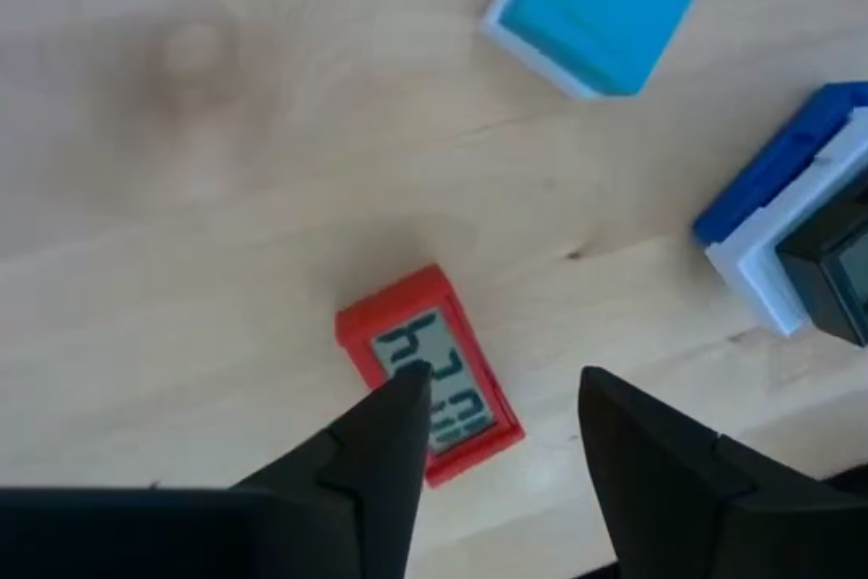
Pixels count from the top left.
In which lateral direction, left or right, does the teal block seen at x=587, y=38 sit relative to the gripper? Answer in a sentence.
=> To grasp the teal block seen at x=587, y=38, the jaws have to slide right.
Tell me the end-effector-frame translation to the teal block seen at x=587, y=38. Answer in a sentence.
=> The gripper should go 1.9 centimetres to the right, 7.0 centimetres up and 3.2 centimetres forward.
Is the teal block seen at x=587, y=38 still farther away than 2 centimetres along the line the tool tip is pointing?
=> Yes.
